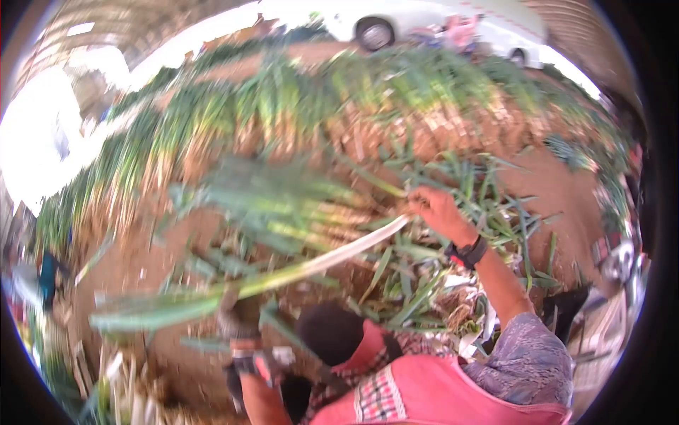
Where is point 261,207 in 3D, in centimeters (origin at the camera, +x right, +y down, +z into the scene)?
(-28.0, 1.3, 92.7)

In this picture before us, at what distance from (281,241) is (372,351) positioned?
63.9 centimetres

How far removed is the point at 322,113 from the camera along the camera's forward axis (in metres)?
1.264

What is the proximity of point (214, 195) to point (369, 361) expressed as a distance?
3.502ft

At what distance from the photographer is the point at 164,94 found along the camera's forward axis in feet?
10.140

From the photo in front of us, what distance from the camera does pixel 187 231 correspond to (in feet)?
3.293

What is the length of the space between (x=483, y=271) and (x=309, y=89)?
142.9cm

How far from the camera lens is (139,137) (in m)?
1.151

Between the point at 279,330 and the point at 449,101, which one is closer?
the point at 279,330

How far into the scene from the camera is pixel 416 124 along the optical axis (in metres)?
1.166

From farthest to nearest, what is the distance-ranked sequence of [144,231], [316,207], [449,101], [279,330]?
[449,101] → [144,231] → [316,207] → [279,330]

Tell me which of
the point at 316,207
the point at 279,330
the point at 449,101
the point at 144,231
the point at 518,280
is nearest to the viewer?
the point at 518,280

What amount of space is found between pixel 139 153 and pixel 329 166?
1.440m

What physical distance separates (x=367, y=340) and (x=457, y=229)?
0.271 metres

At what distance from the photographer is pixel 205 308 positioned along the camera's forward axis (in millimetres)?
320

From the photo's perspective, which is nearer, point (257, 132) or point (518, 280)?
point (518, 280)

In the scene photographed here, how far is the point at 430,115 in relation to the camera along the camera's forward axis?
119.9 centimetres

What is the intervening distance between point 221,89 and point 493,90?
2154 mm

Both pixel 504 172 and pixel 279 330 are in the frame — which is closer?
pixel 279 330

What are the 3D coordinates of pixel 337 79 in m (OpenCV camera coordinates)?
(0.083, -0.828, 1.278)

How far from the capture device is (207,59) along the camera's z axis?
3379 millimetres

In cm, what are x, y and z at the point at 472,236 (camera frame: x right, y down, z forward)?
(25.9, 5.8, 31.5)

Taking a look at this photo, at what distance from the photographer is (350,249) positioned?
0.422 meters
